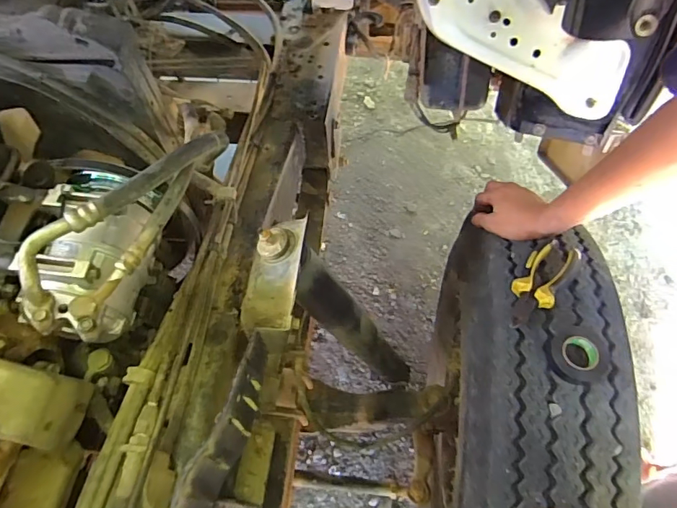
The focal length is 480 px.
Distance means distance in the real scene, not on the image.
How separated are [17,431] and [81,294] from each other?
0.141m

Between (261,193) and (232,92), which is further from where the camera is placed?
(232,92)

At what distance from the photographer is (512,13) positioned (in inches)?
27.05

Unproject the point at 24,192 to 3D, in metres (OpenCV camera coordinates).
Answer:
(-0.347, -0.068, 0.527)

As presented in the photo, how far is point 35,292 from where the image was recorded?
467 mm

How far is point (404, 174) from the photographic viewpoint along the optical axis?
64.74 inches

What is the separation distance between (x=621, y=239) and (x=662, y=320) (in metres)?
0.256

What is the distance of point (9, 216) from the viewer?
0.522 meters

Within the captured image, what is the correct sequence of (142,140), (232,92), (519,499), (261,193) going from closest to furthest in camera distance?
(519,499) → (142,140) → (261,193) → (232,92)

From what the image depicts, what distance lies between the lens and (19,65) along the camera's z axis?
616mm

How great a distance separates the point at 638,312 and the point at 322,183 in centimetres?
96.7

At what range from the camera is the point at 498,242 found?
0.680 m

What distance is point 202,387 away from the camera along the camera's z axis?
0.620 meters

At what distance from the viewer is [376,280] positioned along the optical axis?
4.805ft

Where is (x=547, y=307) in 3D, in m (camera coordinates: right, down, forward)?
(0.251, 0.064, 0.574)

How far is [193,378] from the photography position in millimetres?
621

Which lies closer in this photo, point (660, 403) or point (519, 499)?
point (519, 499)

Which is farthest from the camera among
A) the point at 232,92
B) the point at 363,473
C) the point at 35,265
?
the point at 363,473

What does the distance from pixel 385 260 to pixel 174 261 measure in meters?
0.696

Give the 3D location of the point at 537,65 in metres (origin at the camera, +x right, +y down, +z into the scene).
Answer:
(0.298, -0.282, 0.715)

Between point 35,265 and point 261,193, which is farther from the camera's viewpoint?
point 261,193

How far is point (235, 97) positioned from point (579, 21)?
673mm

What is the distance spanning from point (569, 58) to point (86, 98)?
0.685m
